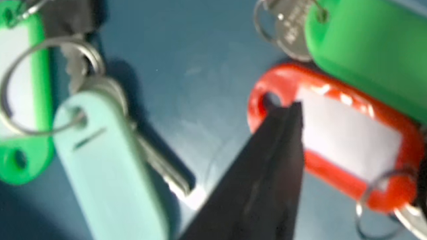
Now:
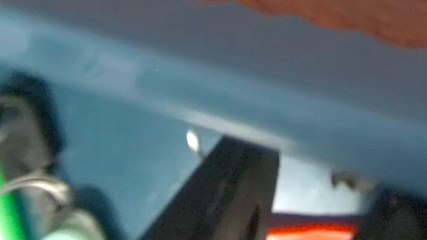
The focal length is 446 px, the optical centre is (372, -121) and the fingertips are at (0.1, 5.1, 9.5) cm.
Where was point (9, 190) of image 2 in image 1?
[49, 46]
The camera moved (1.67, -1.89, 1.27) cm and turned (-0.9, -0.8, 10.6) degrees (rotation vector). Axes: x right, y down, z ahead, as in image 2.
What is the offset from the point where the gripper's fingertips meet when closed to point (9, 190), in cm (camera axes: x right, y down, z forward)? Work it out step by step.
Same point in image 1: (49, 46)
Lens distortion: small, but non-square pixels can throw off triangulation
Depth ≈ 11.7 cm
Right of the camera ≈ -9.6 cm
Down from the camera ≈ 7.6 cm
From the fingertips = (right, down, depth) - fingertips = (-9.6, 7.6, 11.7) - (0.1, 5.1, 9.5) = (-9.7, 2.5, 2.2) cm
Between the fingers? no
